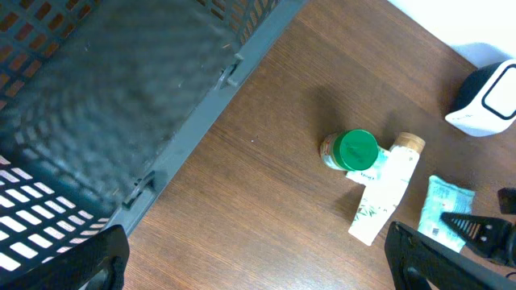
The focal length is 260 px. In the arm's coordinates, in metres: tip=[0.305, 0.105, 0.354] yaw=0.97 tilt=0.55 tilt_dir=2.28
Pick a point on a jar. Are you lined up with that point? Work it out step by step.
Jar: at (348, 150)
Spot straight below the gripper: (224, 179)
Error right in the image ~ 0.187 m
Error up in the image ~ 0.051 m
Image right, in the arm's axes = (cos(yaw), sin(yaw)) = (cos(0.97), sin(0.97)) = (0.565, 0.825)
Image up, in the arm's axes = (-sin(yaw), cos(yaw)) = (-0.825, 0.565)
Move = error right * image right + error up * image up = 0.187 * (0.565, 0.825) + 0.051 * (-0.825, 0.565) = (0.064, 0.183) m
Goal = tip + move = (0.305, 0.105) + (0.064, 0.183) = (0.369, 0.288) m
Distance to move = sqrt(0.064**2 + 0.183**2) = 0.194 m
Lined up (within 0.02 m)? 0.194 >= 0.02, so no
